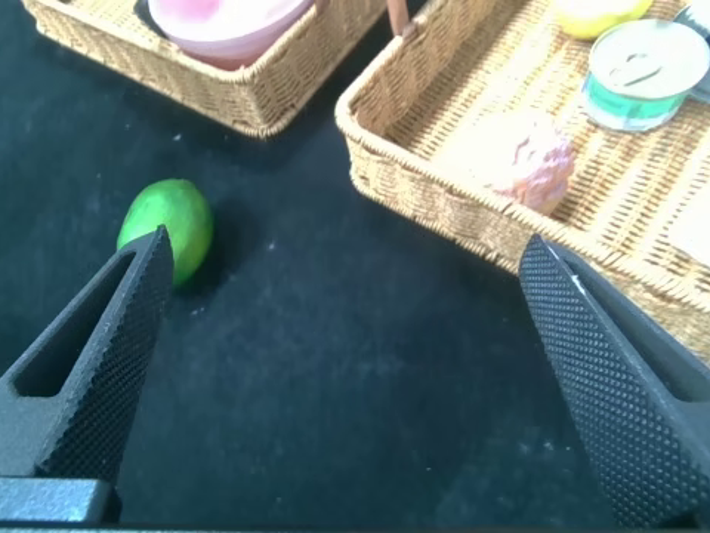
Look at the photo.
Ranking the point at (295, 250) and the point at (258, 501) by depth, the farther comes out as the point at (295, 250).
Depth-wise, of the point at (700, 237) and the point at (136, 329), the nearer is the point at (136, 329).
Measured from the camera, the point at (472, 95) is 385 mm away.
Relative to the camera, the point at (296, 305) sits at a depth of 331 mm.
